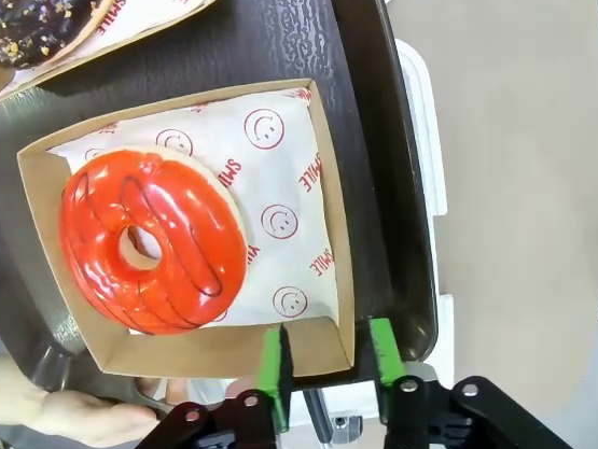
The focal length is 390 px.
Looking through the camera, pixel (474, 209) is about 40.0 cm away.
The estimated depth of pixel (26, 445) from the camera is 231.5 cm.
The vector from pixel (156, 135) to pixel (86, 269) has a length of 6.7 cm.
